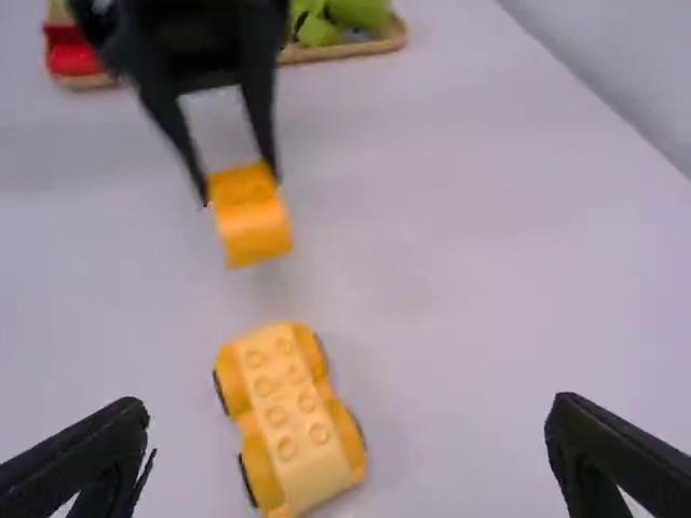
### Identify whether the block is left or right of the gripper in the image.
left

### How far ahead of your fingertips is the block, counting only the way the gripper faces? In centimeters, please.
about 11.4cm

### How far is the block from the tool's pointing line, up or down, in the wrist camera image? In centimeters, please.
up by 0.8cm

